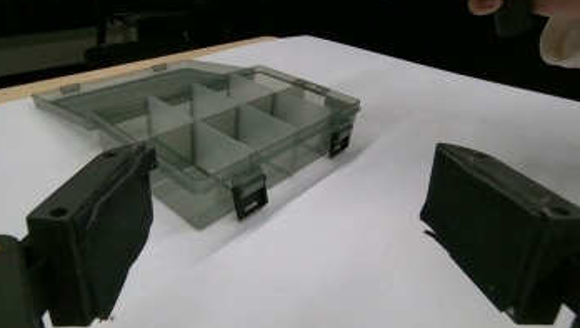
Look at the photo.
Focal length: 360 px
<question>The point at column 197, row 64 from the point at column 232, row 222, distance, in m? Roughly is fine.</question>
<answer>Measured in 3D, the distance from the point at column 197, row 64 to the point at column 232, row 222 is 0.33m.</answer>
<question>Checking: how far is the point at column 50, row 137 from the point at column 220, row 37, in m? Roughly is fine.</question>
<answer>The real-world distance between the point at column 50, row 137 and the point at column 220, row 37 is approximately 1.30m.</answer>
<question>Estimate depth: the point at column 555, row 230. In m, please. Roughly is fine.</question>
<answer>The range from the camera to the point at column 555, row 230 is 0.07m.</answer>
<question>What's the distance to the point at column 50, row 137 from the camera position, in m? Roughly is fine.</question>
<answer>The z-distance from the camera to the point at column 50, row 137 is 0.30m.</answer>
